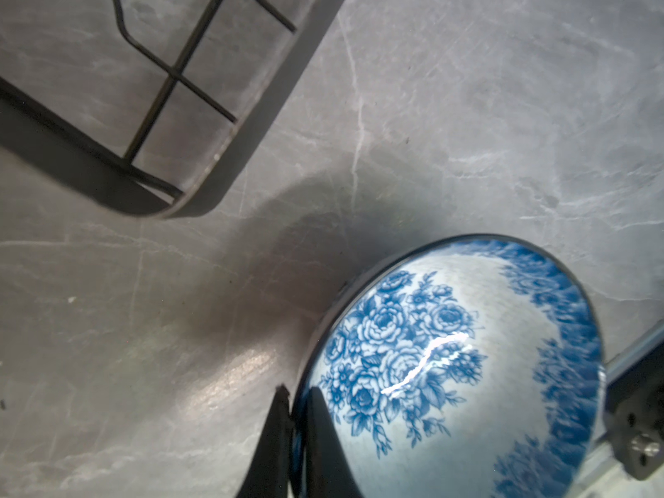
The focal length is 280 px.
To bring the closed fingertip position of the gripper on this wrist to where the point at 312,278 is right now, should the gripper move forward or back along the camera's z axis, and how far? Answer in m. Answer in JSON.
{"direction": "forward", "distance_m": 0.041}

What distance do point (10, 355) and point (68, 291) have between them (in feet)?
0.109

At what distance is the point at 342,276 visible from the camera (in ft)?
0.462

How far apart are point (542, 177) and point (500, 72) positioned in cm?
5.9

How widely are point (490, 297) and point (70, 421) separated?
0.190 m

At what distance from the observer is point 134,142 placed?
10.3cm

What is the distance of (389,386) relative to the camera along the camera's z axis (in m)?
0.138

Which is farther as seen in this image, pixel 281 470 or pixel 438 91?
pixel 438 91

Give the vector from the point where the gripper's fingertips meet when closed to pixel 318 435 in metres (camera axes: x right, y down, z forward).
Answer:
(0.008, -0.005, -0.023)

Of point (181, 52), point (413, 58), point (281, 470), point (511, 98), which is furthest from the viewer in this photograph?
point (511, 98)

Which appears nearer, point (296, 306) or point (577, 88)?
point (296, 306)

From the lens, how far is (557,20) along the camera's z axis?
16.1 centimetres

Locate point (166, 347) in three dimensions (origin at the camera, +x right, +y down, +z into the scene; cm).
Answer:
(-7.5, 4.2, 11.8)

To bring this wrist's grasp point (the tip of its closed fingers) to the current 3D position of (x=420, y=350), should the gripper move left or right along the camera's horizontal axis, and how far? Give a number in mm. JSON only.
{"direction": "right", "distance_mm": 53}

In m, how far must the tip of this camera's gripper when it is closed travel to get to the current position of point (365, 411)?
0.049

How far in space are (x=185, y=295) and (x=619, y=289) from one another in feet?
0.864

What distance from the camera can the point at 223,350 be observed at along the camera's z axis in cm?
12.6

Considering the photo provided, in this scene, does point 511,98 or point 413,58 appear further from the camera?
point 511,98

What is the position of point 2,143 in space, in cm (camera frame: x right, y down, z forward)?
(-12.3, -3.7, 8.9)

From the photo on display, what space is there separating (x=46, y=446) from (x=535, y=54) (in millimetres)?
294

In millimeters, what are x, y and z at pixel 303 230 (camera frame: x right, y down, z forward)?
(-15, -8, 131)

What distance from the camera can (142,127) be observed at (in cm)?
10.3

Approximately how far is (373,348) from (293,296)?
0.141 feet

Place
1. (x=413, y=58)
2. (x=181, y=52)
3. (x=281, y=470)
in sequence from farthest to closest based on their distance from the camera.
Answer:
(x=413, y=58) > (x=181, y=52) > (x=281, y=470)

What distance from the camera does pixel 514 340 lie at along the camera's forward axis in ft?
0.454

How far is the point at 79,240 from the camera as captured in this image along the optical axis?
10.2 cm

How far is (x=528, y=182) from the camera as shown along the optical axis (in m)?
0.169
